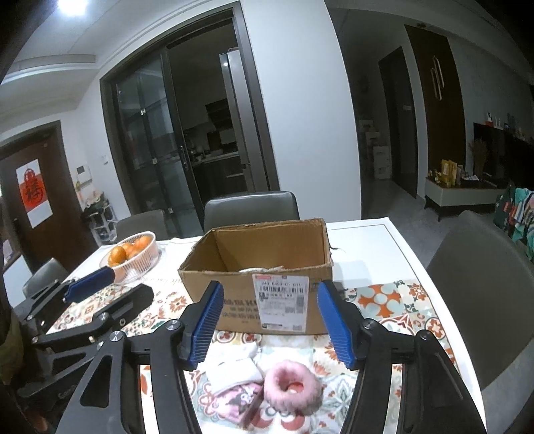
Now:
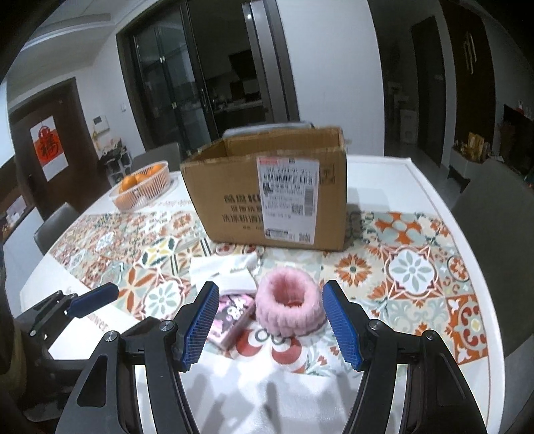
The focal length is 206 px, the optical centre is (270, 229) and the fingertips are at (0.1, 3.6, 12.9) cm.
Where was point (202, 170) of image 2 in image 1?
[200, 278]
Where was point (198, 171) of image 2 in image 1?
[196, 278]
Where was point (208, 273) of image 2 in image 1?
[215, 362]
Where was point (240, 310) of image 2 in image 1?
[252, 396]
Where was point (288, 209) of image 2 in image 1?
[282, 310]
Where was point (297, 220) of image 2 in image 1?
[290, 317]
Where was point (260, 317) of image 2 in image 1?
[268, 400]
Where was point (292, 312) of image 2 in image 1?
[295, 397]
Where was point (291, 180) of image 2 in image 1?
[284, 290]
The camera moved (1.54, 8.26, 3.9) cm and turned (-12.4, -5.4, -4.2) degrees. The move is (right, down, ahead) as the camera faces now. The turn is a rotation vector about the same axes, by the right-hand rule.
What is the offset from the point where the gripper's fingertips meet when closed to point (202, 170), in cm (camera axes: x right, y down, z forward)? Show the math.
In image 1: (200, 278)
Lens distortion: too large to triangulate
Depth by eye ≈ 26.2 cm
Right of the camera ≈ -9.2 cm
Down from the camera ≈ -8.1 cm
From the fingertips = (right, down, depth) − fingertips = (-9.2, -8.1, 26.2) − (0.1, 3.6, 12.9) = (-9.3, -11.7, 13.3) cm
Between the fingers? no
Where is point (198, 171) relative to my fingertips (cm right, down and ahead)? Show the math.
In image 1: (196, 278)
Lens distortion: too large to triangulate
Depth by eye ≈ 26.4 cm
Right of the camera ≈ -9.8 cm
Down from the camera ≈ -8.0 cm
From the fingertips = (right, down, depth) − fingertips = (-9.8, -8.0, 26.4) − (0.1, 3.6, 12.9) = (-9.9, -11.6, 13.5) cm
Between the fingers? no
